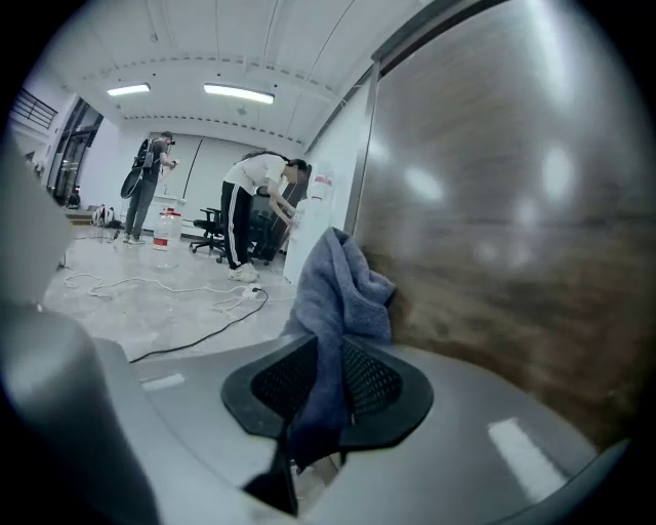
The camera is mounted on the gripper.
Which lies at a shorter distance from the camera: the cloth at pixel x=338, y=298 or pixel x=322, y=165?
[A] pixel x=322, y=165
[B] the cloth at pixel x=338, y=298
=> B
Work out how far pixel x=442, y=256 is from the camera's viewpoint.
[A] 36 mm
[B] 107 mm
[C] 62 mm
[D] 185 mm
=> C
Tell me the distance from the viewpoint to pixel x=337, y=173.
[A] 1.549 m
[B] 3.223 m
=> A
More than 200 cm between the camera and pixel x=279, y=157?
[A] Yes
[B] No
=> B
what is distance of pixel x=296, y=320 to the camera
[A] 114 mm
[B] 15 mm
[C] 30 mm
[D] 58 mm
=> A
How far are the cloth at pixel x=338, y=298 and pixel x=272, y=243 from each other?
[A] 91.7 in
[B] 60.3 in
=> A
